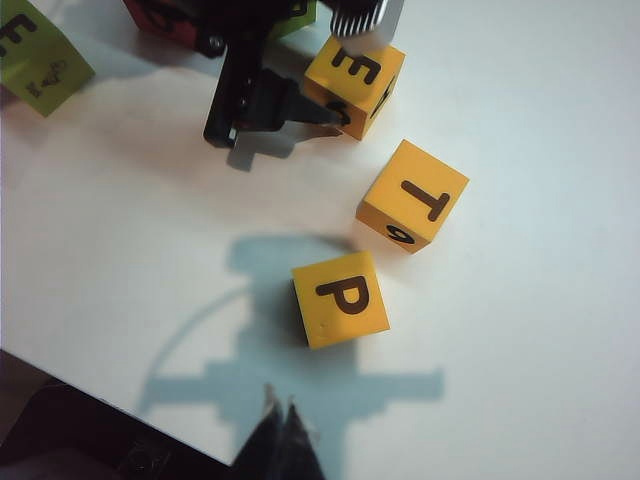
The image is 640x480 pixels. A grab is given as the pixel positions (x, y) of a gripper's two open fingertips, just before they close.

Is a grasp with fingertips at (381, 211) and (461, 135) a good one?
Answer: No

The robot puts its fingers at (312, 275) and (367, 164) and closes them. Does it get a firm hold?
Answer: No

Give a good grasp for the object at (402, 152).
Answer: [[362, 174], [451, 230]]

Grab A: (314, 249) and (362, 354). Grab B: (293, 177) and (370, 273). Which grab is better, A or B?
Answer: A

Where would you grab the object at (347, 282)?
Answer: [[284, 314], [388, 287]]

